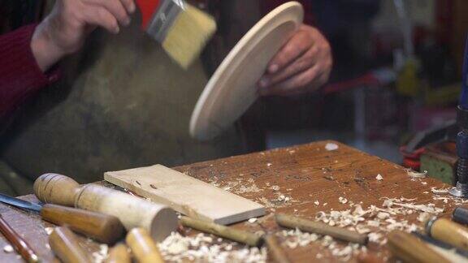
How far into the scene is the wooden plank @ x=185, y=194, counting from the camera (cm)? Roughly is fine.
I'd estimate 145 cm.
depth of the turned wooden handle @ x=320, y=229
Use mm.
1332 mm from the camera.
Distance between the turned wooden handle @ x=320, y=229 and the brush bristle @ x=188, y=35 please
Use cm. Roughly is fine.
Best guess: 50 cm.
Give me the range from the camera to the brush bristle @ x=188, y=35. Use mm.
1709 mm.
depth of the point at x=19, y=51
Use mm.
Its depth is about 1774 mm.
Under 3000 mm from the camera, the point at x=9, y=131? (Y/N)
Y
